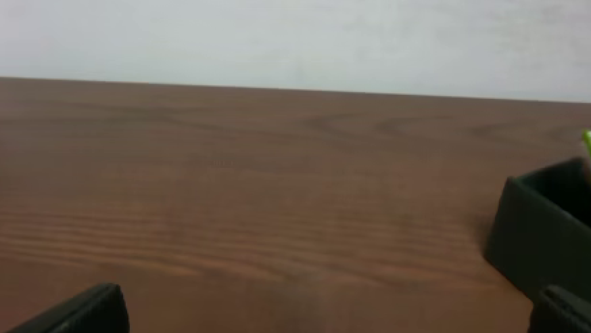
Say the depth of the point at (422,168). Use m. Round it.
0.44 m
how far the point at (505,198) from the point at (440,102)
Use m. Round it.
0.30 m
Work out how far the point at (505,198) is from the camera's viewpoint. Use m. Round it.
0.30 m
closer one? the point at (494,278) / the point at (514,102)
The point at (494,278)
Compute the norm of the vector from the point at (88,14) to the point at (514,102). Use m. Round it.
0.58 m
